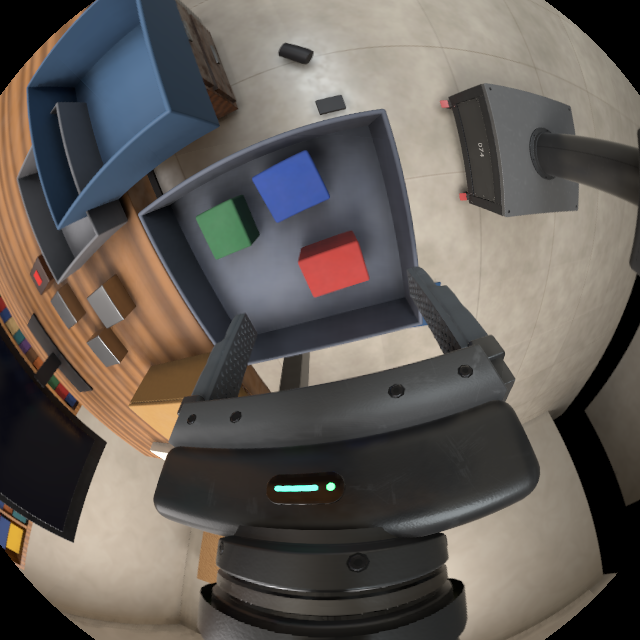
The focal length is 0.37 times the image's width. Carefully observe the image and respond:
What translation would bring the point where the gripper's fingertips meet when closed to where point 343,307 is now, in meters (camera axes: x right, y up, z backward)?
(0.021, 0.002, -0.093)

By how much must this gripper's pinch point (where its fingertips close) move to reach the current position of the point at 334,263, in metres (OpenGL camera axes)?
(0.007, 0.033, -0.026)

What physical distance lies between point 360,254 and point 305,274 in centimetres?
4.6

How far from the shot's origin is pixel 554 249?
87.2cm

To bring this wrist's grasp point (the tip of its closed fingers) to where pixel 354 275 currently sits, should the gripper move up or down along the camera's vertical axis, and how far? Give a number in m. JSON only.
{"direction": "up", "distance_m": 0.025}

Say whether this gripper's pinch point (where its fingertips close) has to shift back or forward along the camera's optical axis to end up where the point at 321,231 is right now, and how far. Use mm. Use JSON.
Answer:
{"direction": "forward", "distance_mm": 45}

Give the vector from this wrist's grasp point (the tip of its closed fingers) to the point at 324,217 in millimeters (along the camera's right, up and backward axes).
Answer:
(0, 78, -38)

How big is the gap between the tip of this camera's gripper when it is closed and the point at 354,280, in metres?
0.047

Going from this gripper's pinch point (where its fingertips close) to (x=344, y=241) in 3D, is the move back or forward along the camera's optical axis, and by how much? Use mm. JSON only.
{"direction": "forward", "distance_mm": 23}

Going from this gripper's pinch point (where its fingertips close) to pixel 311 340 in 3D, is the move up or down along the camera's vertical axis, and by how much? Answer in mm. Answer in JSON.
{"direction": "down", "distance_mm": 31}

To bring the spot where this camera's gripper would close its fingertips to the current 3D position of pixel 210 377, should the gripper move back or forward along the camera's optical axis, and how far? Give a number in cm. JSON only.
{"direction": "back", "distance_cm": 4.5}

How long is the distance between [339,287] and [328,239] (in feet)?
0.145

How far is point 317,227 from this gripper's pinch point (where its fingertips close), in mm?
83

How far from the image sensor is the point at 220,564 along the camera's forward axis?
2.8 cm

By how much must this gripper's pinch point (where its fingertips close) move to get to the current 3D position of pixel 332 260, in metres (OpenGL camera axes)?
(0.005, 0.035, -0.024)

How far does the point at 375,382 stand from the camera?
0.064 m

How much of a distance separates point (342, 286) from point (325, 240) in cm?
4.4

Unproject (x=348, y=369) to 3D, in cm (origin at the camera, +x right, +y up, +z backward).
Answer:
(17.2, -30.0, -139.8)

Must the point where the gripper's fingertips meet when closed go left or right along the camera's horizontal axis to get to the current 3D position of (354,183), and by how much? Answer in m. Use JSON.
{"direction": "right", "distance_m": 0.025}

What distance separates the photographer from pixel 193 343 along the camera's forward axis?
29.1 centimetres
